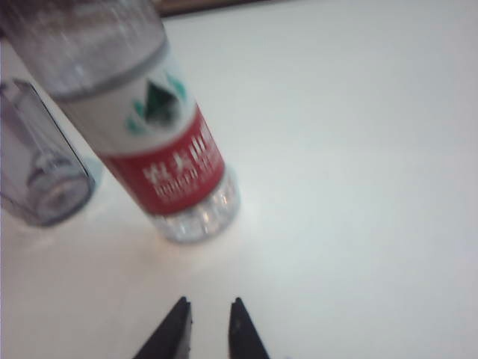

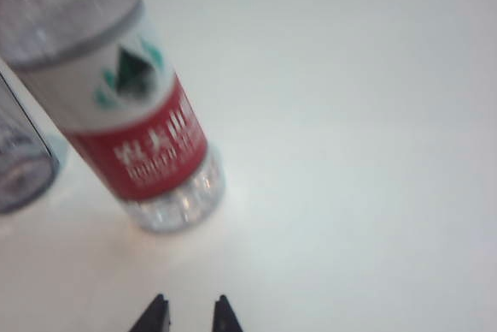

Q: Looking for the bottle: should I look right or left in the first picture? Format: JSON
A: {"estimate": "left"}
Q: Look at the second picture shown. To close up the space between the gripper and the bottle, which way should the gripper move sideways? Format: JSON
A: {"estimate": "left"}
